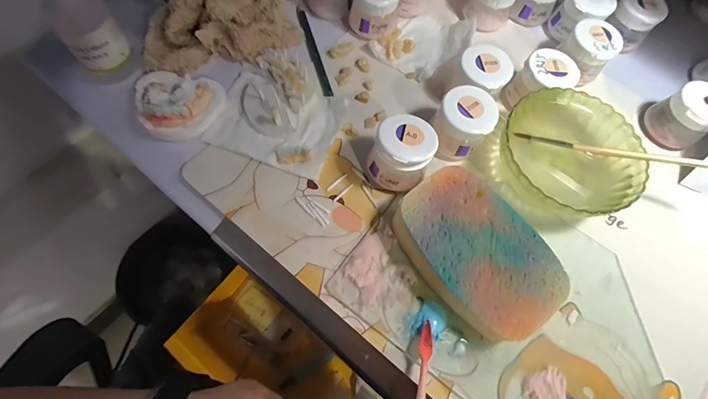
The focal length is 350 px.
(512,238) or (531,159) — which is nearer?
(512,238)

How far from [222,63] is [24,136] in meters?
0.389

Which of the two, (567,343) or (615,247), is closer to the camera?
(567,343)

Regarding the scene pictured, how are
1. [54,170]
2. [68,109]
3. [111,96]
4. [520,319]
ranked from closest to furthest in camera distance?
[520,319] → [111,96] → [68,109] → [54,170]

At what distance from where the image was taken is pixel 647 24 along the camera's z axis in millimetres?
394

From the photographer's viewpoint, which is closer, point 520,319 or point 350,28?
point 520,319

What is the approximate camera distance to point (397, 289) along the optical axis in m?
0.290

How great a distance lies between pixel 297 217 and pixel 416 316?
0.421 ft

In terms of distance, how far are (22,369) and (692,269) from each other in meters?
0.703

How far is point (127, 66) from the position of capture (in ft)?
1.158

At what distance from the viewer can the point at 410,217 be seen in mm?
277

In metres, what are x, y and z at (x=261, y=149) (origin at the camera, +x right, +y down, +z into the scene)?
(-0.087, -0.047, 0.331)

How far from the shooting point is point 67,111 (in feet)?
1.811

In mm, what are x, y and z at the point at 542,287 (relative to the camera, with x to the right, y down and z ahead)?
(143, 66, 268)

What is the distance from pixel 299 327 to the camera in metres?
0.452

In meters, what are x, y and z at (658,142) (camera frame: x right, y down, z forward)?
(0.323, -0.061, 0.375)

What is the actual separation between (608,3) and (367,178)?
0.340 meters

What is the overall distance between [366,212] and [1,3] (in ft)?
1.614

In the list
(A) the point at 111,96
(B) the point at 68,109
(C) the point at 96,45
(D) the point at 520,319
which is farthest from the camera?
(B) the point at 68,109

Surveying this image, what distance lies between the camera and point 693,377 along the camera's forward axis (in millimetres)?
288

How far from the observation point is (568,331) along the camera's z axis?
29.0 centimetres

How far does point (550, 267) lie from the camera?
0.274m

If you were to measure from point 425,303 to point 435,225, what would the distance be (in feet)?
0.212
